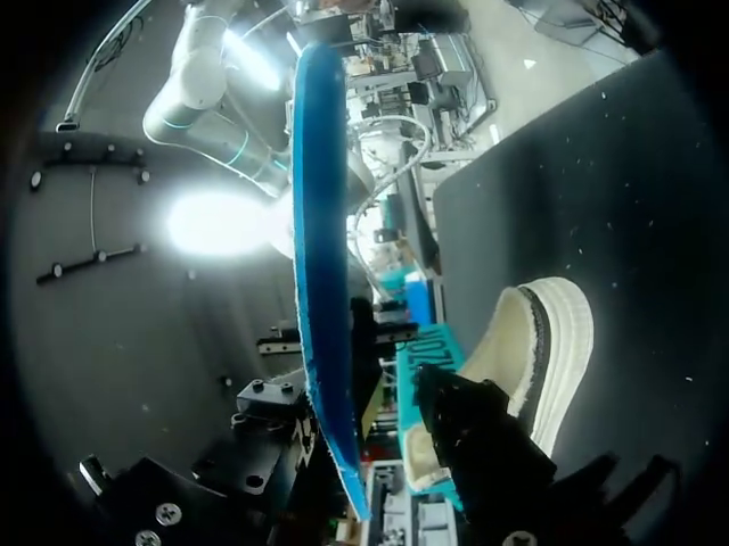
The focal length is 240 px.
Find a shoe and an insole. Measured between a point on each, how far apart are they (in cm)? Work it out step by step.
Shoe: pixel (534, 341), depth ≈ 11.6 cm
Insole: pixel (312, 263), depth ≈ 5.9 cm
Offset in the image plane ≈ 11.9 cm
Depth offset = 11.6 - 5.9 = 5.7 cm
Distance = √(offset in the image plane² + depth offset²) = √(11.9² + 5.7²) = 13.2 cm
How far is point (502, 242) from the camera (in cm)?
24.3
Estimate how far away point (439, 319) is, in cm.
137.6
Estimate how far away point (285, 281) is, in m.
4.471
